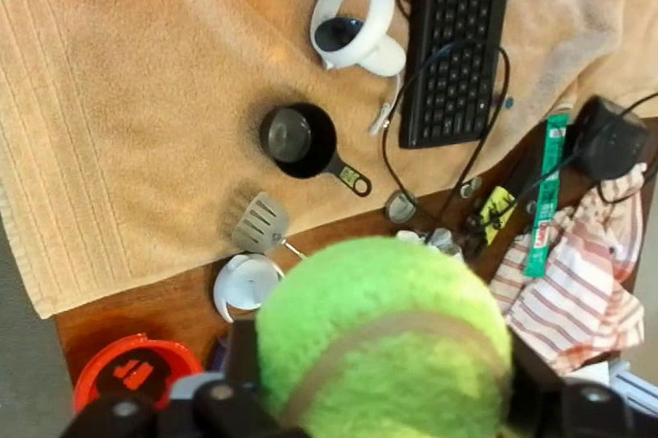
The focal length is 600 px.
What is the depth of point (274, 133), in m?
0.686
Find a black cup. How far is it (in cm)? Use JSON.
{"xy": [300, 141], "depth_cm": 70.3}
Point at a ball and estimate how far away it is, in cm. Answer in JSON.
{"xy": [382, 354], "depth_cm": 13.0}
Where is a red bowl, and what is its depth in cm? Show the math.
Pixel: (139, 342)
Endpoints: (78, 375), (201, 366)
Apparent size = sqrt((201 - 78)**2 + (375 - 366)**2) = 123 px
Real size ~ 13.9 cm
Distance = focal length * real size / apparent size = 600 * 13.9 / 123 = 67.8 cm
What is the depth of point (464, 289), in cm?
14.1
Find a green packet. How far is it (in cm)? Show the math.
Pixel: (544, 208)
Endpoints: (535, 279), (558, 113)
Apparent size = sqrt((558 - 535)**2 + (279 - 113)**2) = 168 px
Real size ~ 26.0 cm
Distance = focal length * real size / apparent size = 600 * 26.0 / 168 = 92.9 cm
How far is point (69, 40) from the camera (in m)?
0.565
